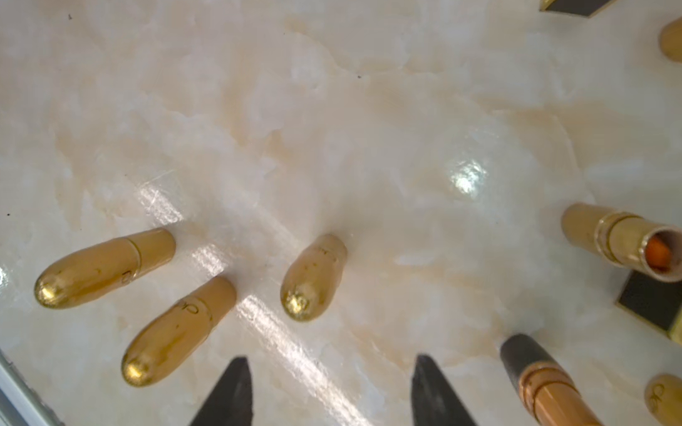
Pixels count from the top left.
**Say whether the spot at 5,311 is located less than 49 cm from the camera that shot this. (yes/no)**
Yes.

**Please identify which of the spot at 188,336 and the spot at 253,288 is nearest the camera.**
The spot at 188,336.

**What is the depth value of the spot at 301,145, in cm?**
Approximately 20.5 cm.

